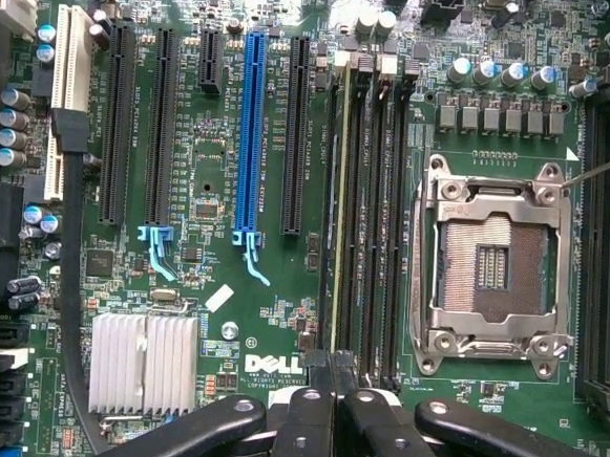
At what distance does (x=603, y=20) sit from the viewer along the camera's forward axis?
0.202m

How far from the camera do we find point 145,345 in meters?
0.181

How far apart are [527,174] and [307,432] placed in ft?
0.548

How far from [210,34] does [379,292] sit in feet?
0.459

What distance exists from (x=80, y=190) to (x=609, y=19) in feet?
0.862

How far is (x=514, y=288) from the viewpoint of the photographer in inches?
7.60

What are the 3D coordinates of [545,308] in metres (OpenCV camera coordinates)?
(0.113, 0.038, 0.194)

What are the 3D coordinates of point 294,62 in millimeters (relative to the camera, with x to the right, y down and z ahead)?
(-5, -75, 186)

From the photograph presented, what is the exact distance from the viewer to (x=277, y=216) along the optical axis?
7.56 inches

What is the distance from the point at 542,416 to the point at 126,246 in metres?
0.211

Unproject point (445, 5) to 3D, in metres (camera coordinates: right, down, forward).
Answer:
(0.066, -0.105, 0.192)

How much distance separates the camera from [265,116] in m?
0.193

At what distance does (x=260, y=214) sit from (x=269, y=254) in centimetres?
1.9

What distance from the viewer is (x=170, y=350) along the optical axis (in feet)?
0.591

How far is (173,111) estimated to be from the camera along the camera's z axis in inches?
7.41

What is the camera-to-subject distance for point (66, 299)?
182mm

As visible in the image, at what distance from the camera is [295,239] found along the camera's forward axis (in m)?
0.192

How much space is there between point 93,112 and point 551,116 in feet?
0.701
